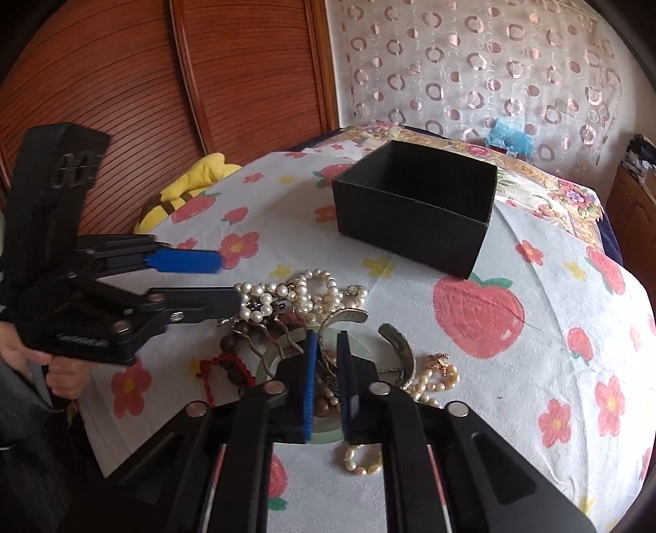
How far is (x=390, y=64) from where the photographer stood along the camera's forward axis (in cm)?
142.1

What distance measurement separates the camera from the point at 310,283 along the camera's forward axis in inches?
7.77

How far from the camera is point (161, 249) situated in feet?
0.51

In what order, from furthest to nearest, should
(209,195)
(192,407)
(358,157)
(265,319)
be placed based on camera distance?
(358,157) → (209,195) → (265,319) → (192,407)

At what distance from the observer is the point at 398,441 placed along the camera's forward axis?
5.3cm

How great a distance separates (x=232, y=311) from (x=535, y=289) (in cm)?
23.6

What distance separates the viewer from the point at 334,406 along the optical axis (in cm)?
12.6

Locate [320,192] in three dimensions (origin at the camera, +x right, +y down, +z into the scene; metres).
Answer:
(-0.007, -0.101, 0.296)

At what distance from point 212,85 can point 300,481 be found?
3.354 ft

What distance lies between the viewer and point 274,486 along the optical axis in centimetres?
10.2

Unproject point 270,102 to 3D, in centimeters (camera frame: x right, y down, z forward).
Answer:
(-24.1, -74.4, 87.4)

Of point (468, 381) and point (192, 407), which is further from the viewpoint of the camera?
point (468, 381)

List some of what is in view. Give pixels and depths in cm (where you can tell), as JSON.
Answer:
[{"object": "wooden wardrobe", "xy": [123, 82]}, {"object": "open black box", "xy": [414, 205], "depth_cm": 16.5}, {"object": "yellow plush toy", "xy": [185, 189], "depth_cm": 54.3}, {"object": "silver cuff bangle", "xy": [394, 340]}, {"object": "red cord", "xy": [222, 365]}, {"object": "pale green bangle", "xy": [287, 349]}]

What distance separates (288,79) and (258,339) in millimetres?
1181

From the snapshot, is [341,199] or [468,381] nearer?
[468,381]

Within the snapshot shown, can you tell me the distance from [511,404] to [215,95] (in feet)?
3.44

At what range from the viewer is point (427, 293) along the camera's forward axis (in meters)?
0.18

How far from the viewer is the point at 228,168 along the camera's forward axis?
0.61 m
